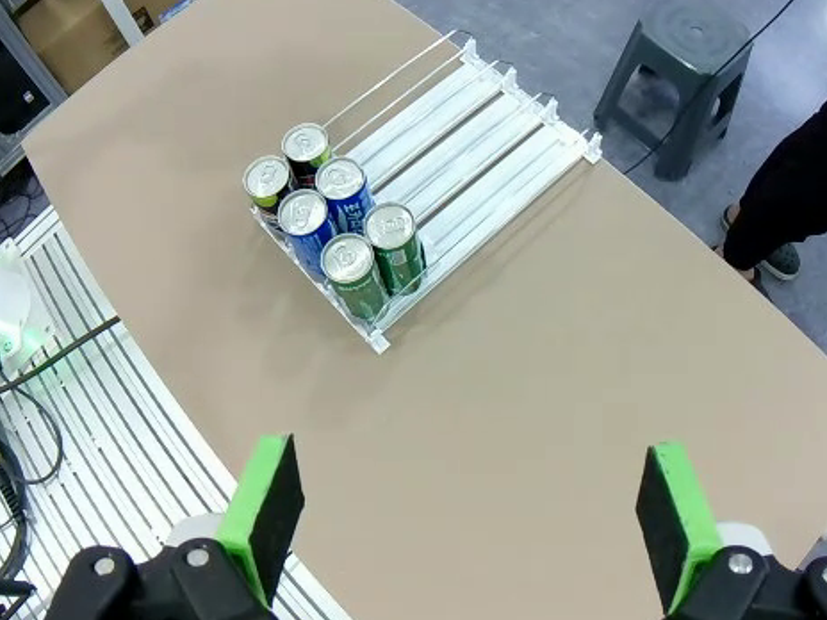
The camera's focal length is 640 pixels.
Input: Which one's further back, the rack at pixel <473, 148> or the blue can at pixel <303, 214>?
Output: The rack
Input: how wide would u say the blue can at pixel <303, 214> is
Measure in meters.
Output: 0.05 meters
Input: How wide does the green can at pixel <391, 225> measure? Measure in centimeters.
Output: 5 centimeters
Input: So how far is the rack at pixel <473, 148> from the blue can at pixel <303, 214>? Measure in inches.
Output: 11 inches
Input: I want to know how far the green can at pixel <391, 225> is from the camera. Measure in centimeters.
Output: 62 centimeters
